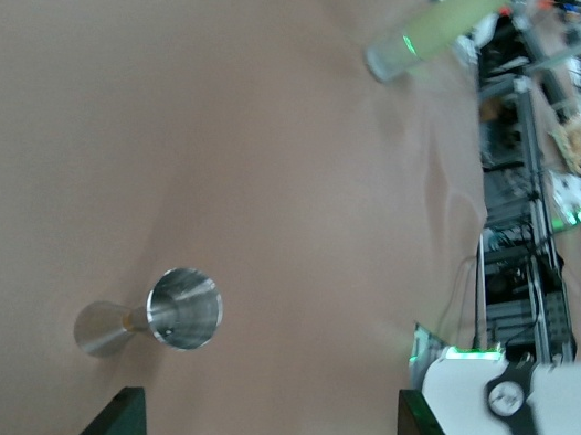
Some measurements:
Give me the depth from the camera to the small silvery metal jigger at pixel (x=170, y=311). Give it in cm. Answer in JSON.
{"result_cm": 26.3}

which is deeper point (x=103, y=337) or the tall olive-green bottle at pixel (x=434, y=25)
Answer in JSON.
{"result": "tall olive-green bottle at pixel (x=434, y=25)"}

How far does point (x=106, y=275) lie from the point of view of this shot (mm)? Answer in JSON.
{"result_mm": 334}

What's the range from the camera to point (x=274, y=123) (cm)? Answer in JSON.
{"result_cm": 53.3}

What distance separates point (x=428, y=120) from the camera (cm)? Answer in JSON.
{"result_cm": 89.0}

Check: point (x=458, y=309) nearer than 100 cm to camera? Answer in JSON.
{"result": true}

